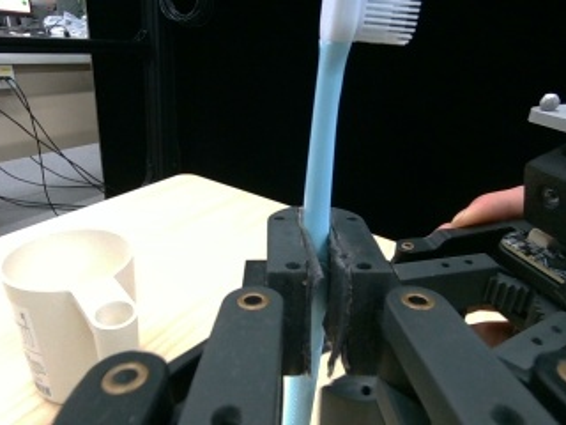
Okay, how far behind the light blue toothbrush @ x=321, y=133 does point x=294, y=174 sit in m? 1.148 meters.
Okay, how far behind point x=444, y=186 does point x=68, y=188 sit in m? 0.985 meters.
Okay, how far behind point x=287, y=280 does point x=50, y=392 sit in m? 0.167 meters.
